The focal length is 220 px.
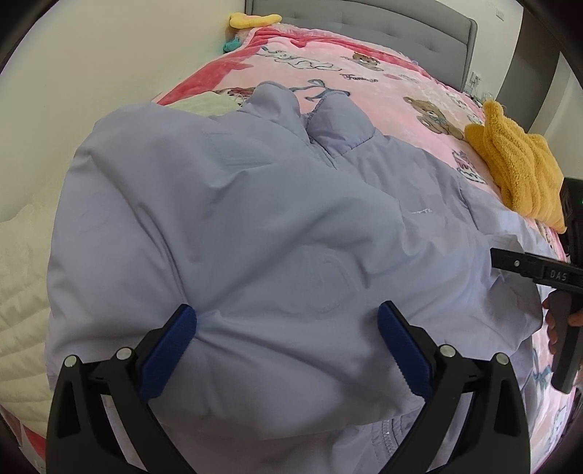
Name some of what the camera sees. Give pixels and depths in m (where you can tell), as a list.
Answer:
- mustard fluffy garment [517, 171]
- large lavender padded jacket [254, 226]: 0.120 m
- pink cartoon-print blanket [382, 84]: 0.550 m
- grey headboard [364, 18]

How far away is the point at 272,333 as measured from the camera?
10.8 centimetres

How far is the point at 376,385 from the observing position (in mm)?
104

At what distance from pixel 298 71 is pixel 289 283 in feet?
2.234

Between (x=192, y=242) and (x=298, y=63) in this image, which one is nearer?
(x=192, y=242)

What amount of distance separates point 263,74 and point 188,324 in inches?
25.73

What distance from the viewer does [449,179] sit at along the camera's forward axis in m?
0.267

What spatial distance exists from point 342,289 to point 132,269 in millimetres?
114

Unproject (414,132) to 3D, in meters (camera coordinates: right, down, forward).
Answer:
(0.271, -0.246, 0.387)

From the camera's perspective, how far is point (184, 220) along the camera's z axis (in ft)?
0.379

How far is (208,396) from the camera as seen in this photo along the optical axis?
9.7 cm

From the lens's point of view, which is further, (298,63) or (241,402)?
(298,63)

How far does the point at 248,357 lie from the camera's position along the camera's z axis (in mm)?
104

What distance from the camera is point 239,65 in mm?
535

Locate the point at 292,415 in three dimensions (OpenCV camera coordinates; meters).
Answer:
(0.002, 0.089, 0.095)

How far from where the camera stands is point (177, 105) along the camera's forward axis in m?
0.293

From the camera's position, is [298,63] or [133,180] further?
[298,63]

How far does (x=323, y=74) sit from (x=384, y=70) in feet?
1.301
